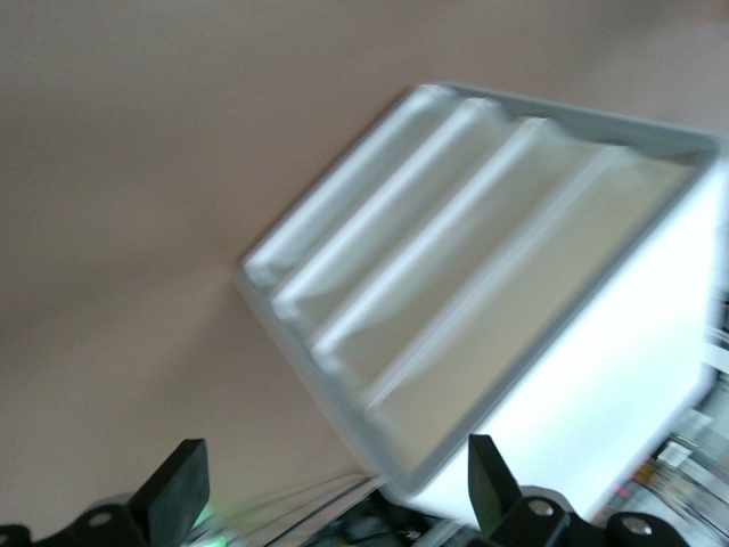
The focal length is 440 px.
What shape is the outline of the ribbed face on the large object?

Rectangular

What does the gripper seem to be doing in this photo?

Approaching or handling a large ribbed object

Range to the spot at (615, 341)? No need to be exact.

It's roughly 299 millimetres from the lens.

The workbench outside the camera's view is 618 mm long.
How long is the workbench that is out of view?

618 mm

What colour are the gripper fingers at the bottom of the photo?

Black

